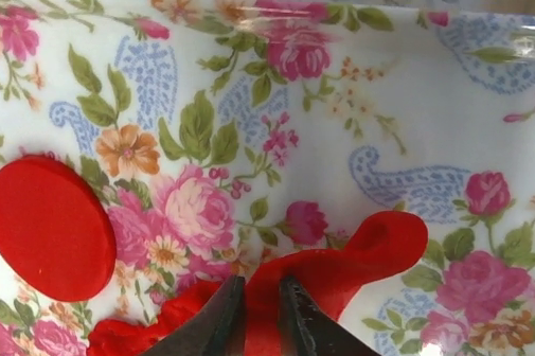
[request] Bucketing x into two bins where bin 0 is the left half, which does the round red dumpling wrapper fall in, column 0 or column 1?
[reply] Column 0
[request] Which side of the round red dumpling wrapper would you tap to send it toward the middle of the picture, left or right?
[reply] Left
